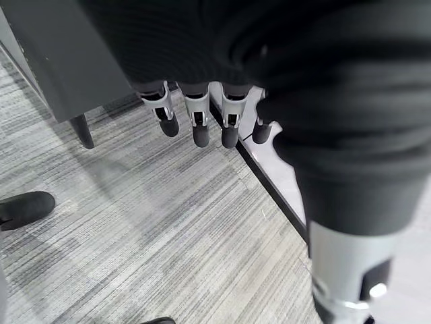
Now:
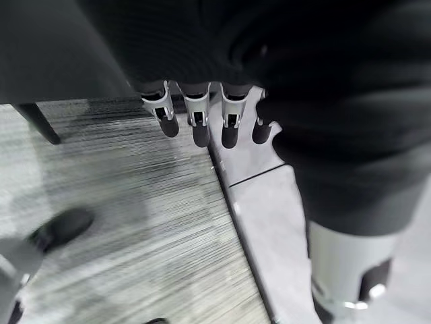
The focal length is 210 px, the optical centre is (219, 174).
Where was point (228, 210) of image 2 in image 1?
[246, 162]
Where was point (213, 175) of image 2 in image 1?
hidden
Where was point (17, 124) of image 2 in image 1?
[51, 140]
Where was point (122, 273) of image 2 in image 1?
[189, 234]
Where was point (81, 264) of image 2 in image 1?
[157, 237]
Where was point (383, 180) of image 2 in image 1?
on the gripper
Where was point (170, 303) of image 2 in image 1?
[231, 244]
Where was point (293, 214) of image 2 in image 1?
hidden
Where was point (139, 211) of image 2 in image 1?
[181, 183]
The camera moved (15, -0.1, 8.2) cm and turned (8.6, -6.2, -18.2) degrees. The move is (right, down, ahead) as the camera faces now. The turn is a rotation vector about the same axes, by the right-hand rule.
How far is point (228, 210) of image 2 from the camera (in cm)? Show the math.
Match in image 1: (246, 162)
Lens distortion: small
Without the rotation = (246, 162) rotated by (-8.6, 6.2, 18.2) degrees = (267, 206)
Shift in x = 267 − 228 = 39 px
Pixels from centre = 267 − 219 = 48 px
Depth = (focal length × move right − pixels from centre × move ahead) / shift = (210 × 15 − 48 × 8.2) / 39 = (3150 − 393.6) / 39 = 2756.4 / 39 = 70.7 cm
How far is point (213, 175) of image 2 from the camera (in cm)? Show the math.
Match in image 1: hidden, so can't triangulate
Depth by eye ≈ 71.1 cm
